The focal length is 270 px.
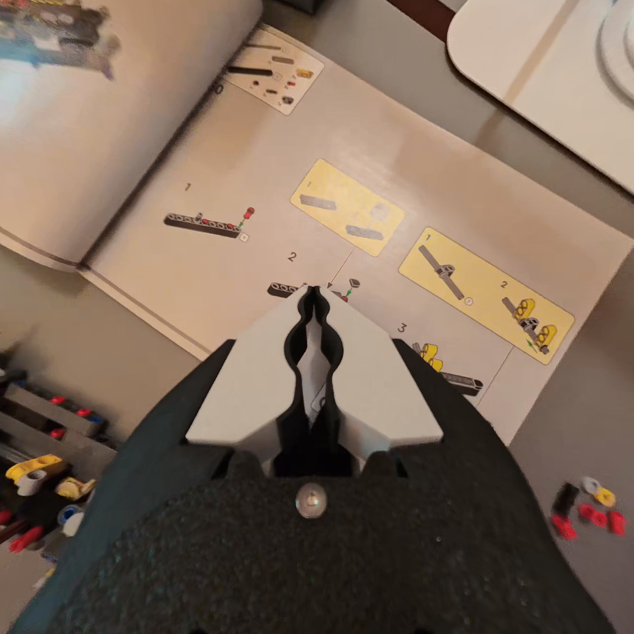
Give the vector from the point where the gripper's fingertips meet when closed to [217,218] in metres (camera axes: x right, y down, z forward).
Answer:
(-0.058, -0.043, 0.005)

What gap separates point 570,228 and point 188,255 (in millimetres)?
222

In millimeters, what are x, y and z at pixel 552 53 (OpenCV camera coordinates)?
(141, -158, 159)

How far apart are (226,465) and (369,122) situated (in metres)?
0.19

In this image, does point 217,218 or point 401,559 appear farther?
point 217,218

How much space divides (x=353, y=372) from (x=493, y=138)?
17.5 centimetres

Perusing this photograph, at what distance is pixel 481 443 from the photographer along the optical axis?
0.06 m

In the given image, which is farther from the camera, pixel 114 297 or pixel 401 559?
pixel 114 297

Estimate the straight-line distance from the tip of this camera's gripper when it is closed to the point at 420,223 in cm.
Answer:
7.3

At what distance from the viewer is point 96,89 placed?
131 millimetres

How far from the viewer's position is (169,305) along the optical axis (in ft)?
0.51

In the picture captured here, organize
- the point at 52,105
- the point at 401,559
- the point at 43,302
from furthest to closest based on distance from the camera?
the point at 43,302 → the point at 52,105 → the point at 401,559

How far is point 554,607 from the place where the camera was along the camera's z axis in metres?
0.04

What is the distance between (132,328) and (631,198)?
0.987 feet

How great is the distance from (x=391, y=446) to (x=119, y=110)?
191 mm

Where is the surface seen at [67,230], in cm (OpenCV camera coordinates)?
(-12.6, -4.4, 13.4)

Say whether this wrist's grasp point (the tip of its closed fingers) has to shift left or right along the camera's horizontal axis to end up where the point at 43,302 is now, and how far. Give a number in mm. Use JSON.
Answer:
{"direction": "left", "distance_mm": 163}

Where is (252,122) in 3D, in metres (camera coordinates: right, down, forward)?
(-0.039, -0.118, 0.161)

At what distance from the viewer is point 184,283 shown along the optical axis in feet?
0.51

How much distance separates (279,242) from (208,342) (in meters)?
0.07

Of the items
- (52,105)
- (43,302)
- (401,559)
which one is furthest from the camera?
(43,302)

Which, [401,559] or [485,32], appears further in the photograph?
[485,32]

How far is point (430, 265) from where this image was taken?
0.15 metres

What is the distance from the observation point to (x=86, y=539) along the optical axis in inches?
1.89

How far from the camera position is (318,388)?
0.15 meters

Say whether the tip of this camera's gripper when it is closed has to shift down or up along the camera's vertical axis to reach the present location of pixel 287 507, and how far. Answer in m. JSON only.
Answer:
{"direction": "down", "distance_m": 0.050}

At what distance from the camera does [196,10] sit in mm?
137
